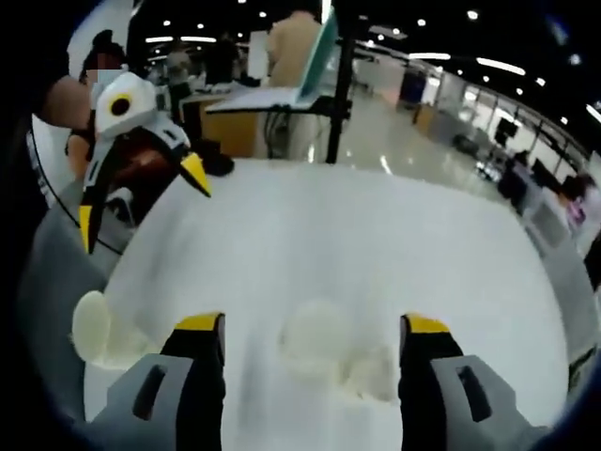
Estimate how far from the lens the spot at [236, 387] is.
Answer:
I'd say 15.3 cm.
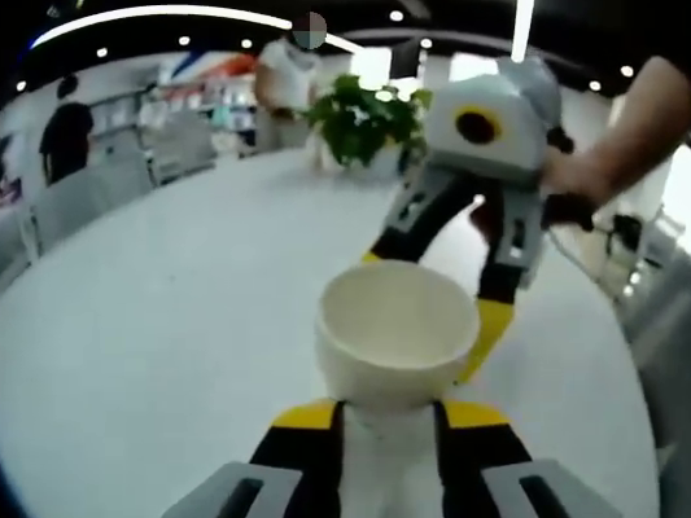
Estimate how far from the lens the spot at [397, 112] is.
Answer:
I'd say 62.2 cm.
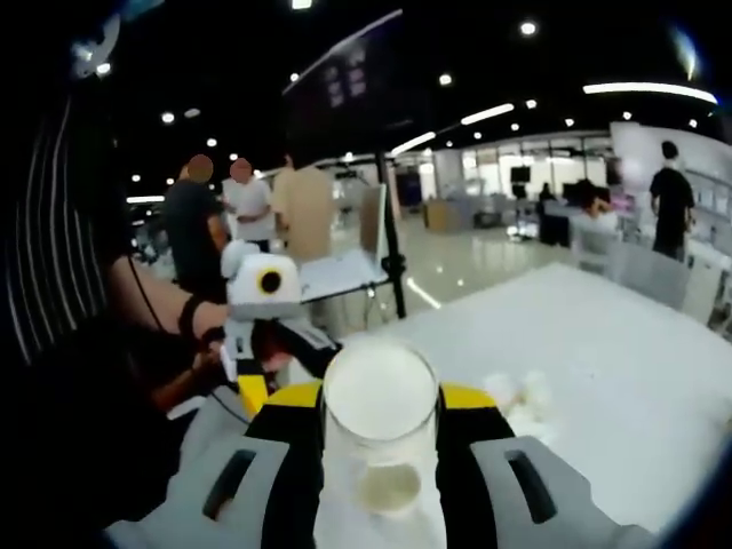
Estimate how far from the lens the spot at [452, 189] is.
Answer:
I'd say 526.6 cm.
